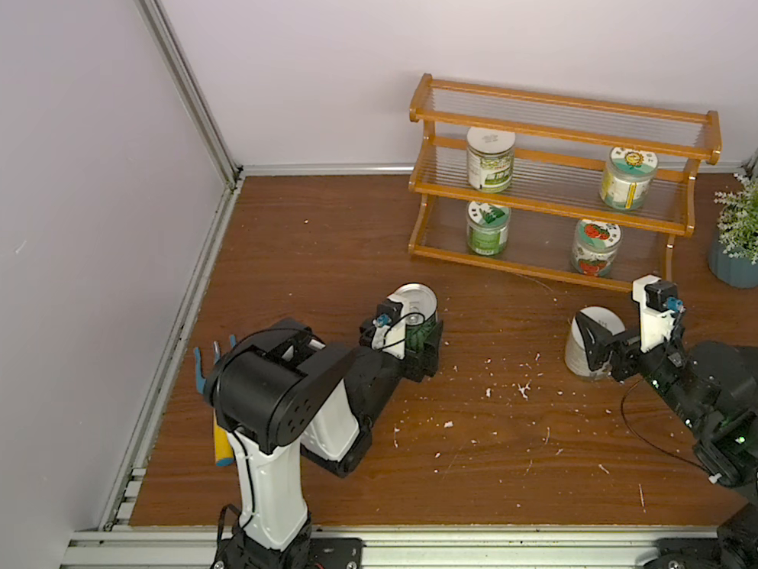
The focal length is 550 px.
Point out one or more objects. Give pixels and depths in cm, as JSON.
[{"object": "yellow green lidded seed jar", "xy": [629, 177], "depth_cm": 90.4}, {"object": "strawberry seed can", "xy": [594, 253], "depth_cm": 98.7}, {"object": "white green seed can", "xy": [490, 150], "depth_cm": 91.9}, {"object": "green seed can", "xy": [488, 224], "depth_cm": 101.1}, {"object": "wooden three-tier shelf", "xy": [564, 189], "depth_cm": 99.0}]
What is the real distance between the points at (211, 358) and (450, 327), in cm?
41.6
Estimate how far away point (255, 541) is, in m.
0.64
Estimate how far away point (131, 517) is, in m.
0.80
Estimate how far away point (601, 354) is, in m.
0.71
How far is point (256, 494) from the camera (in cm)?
58.0
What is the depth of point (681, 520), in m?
0.78
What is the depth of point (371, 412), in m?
0.78
